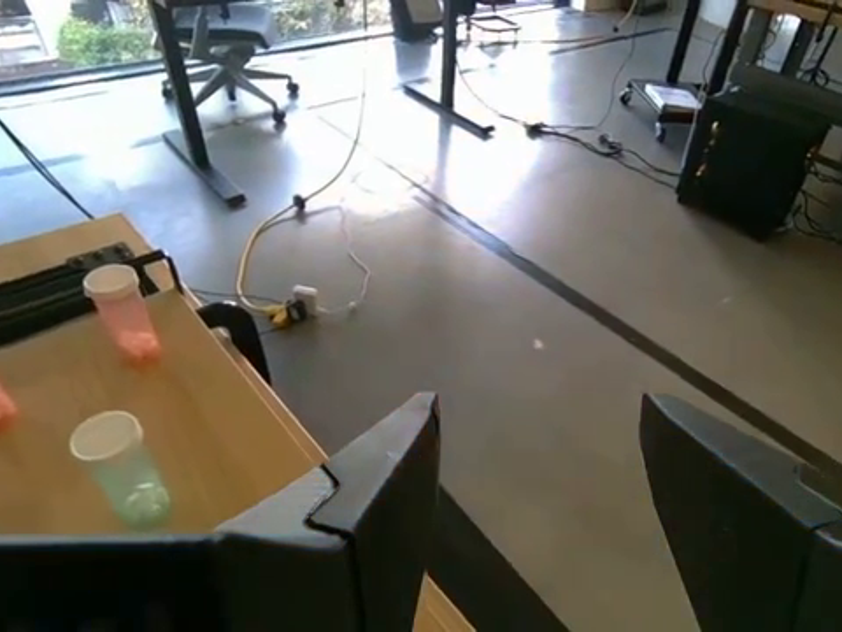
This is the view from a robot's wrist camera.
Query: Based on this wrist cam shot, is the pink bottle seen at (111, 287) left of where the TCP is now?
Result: Yes
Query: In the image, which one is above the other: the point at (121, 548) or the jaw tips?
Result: The jaw tips
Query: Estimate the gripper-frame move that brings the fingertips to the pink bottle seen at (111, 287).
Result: Left 9.1 inches, then down 1.6 inches, then forward 8.3 inches
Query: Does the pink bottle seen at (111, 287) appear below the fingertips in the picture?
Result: No
